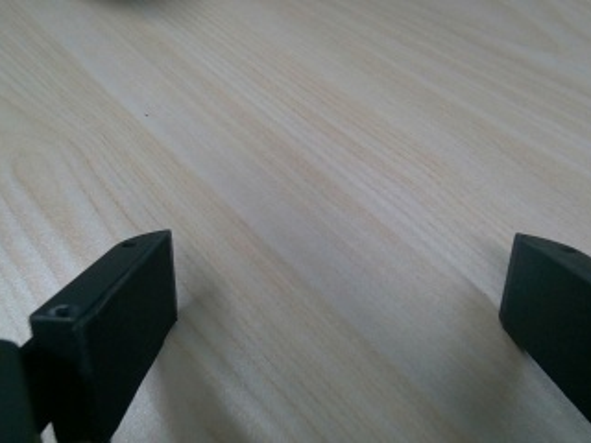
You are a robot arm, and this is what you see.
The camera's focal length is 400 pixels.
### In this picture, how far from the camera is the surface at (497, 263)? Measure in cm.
10.8

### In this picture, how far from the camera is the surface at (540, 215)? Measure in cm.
11.5

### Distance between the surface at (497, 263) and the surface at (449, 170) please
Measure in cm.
3.1

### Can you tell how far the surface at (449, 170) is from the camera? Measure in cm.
12.2

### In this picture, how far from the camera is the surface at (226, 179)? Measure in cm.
12.1

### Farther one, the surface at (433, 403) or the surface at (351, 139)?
surface at (351, 139)

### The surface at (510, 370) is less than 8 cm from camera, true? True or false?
False

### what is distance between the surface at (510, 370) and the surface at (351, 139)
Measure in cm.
7.8

